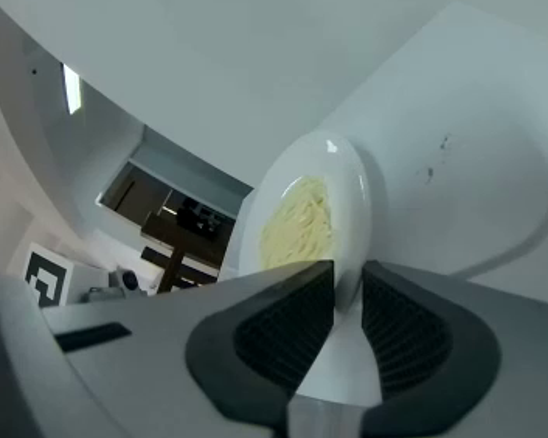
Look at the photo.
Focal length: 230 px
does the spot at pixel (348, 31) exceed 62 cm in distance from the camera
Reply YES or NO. NO
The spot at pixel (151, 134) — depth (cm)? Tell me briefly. From the viewpoint of this photo, the spot at pixel (151, 134) is 384.3 cm away.
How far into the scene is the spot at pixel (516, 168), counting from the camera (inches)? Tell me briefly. The spot at pixel (516, 168) sits 2.5 in from the camera.
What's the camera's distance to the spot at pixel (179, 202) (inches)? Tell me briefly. The z-distance from the camera to the spot at pixel (179, 202) is 181.3 in.
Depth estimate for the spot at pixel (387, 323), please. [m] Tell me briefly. Looking through the camera, the spot at pixel (387, 323) is about 0.091 m away.
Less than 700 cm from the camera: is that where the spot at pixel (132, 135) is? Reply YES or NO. YES
